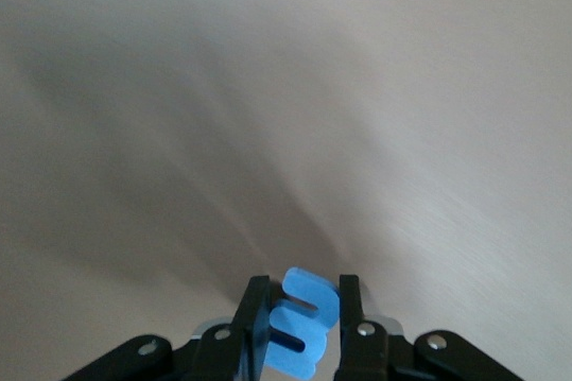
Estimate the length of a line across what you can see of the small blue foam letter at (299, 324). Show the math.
Real size ≈ 3.9 cm
Edges: (280, 372), (320, 277)
Size in pixels = √((320 − 280)² + (372 − 277)²) = 103 px
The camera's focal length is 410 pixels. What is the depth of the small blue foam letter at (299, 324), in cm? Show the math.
Depth = focal length × real size / size in pixels = 410 × 3.9 / 103 = 15.5 cm
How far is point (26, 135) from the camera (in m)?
0.16
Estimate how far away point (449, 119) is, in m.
0.16
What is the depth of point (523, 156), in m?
0.17
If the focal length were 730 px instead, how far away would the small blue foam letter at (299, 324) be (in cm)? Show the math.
Depth = focal length × real size / size in pixels = 730 × 3.9 / 103 = 27.6 cm
